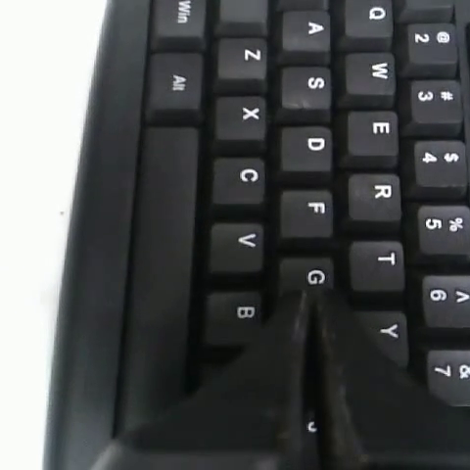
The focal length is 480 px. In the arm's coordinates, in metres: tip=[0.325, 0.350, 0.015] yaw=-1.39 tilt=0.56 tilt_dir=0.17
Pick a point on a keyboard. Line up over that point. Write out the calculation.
Keyboard: pixel (363, 149)
Spot straight below the gripper: (311, 349)
Gap right in the image ≈ 0.015 m
Gap up in the image ≈ 0.054 m
Image right, in the arm's axes = (cos(yaw), sin(yaw)) = (cos(-1.39), sin(-1.39)) = (0.180, -0.984)
Image up, in the arm's axes = (-sin(yaw), cos(yaw)) = (0.984, 0.180)
Move = gap right · image right + gap up · image up = 0.015 · (0.180, -0.984) + 0.054 · (0.984, 0.180) = (0.056, -0.005) m
New position = tip + move = (0.325, 0.350) + (0.056, -0.005) = (0.381, 0.345) m
Distance to move = √(0.056² + (-0.005)²) = 0.056 m
Lined up already (within 0.02 m)? 0.056 ≥ 0.02, so no
